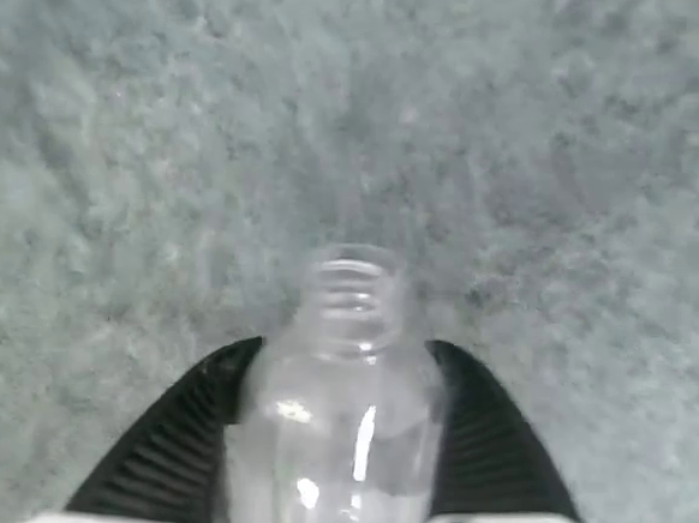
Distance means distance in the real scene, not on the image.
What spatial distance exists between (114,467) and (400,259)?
0.072m

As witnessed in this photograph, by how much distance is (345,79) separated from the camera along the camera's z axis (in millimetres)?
112

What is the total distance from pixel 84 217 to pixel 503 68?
9.5 centimetres

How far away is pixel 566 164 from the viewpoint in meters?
0.120

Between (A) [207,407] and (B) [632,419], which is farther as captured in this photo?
(B) [632,419]

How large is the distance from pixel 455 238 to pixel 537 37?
45mm

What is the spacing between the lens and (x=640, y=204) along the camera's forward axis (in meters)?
0.124

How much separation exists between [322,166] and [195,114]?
0.028 m

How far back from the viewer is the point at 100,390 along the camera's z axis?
0.136m

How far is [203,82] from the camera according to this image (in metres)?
0.111

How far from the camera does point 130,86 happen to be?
11.0 cm

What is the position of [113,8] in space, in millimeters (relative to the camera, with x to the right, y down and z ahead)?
(-45, -49, 105)

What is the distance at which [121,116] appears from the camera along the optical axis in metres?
0.112

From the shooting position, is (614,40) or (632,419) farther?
(632,419)

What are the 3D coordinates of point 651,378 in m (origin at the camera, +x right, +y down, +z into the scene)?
(0.079, 0.031, 0.142)

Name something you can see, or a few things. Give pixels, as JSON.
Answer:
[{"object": "clear bare bottle", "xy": [345, 401]}]

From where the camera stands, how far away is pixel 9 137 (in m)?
0.113
